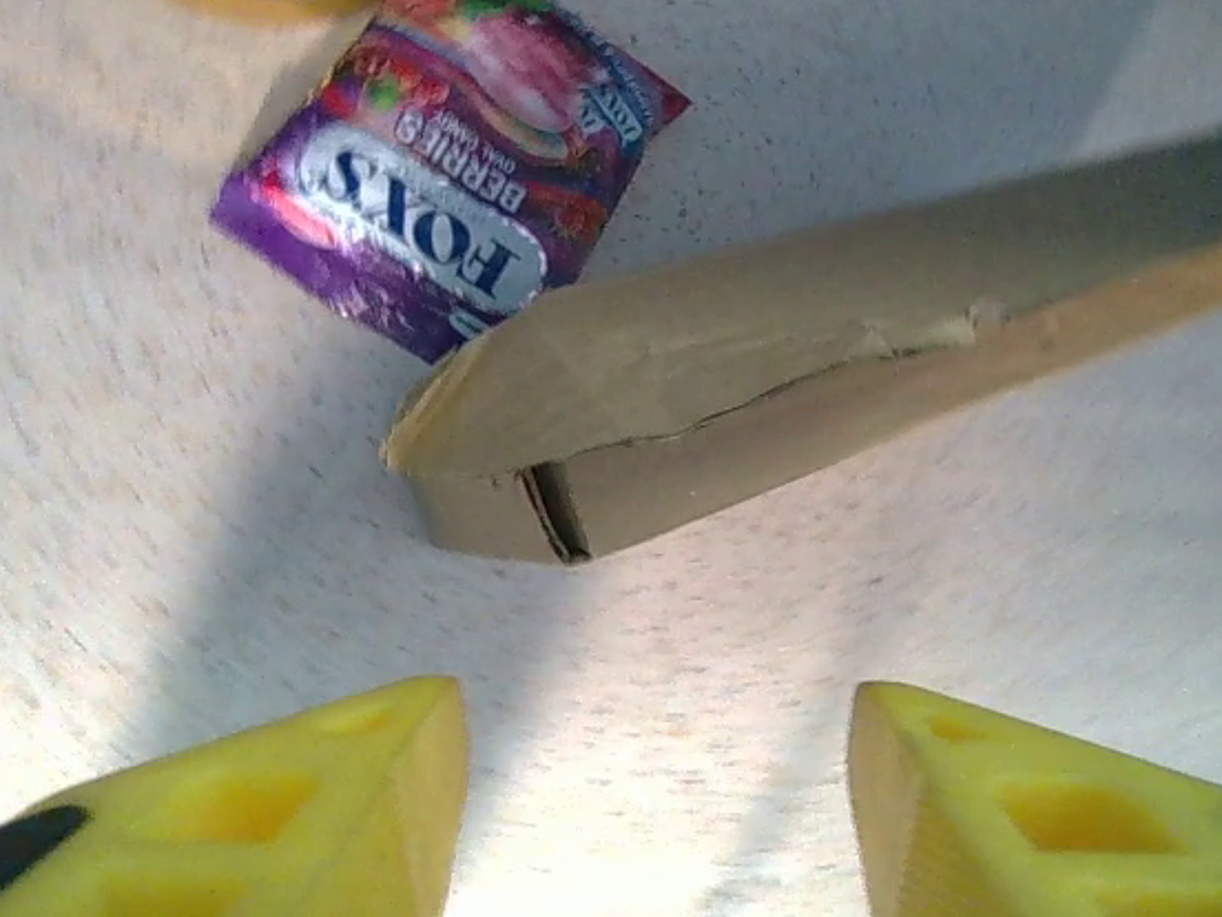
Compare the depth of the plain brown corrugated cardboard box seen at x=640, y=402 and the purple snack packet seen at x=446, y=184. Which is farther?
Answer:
purple snack packet
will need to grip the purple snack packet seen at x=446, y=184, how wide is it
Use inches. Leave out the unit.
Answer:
4.6
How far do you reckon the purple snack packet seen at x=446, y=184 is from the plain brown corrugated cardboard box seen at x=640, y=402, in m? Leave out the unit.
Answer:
0.193
